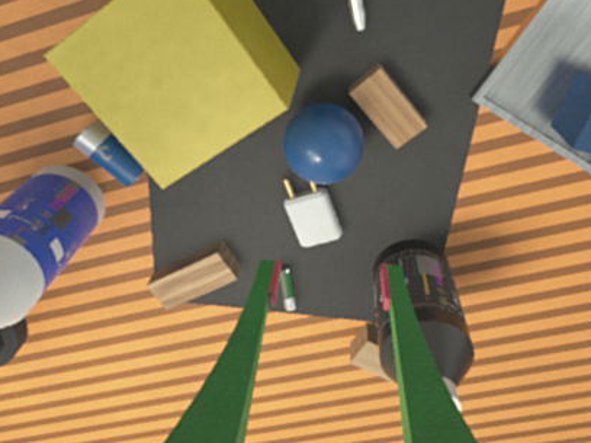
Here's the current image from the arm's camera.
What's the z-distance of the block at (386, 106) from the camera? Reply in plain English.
It's roughly 14.0 in from the lens.
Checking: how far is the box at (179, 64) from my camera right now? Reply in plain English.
Looks like 11.1 in.
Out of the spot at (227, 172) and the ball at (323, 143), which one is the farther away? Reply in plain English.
The more distant is the spot at (227, 172).
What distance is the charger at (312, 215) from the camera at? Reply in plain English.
The depth is 16.1 in.
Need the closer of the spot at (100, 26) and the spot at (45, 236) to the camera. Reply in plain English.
The spot at (100, 26), by the look of it.
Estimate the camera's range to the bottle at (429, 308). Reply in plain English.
That's 14.0 in.
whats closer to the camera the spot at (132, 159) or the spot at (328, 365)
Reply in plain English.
The spot at (132, 159) is in front.
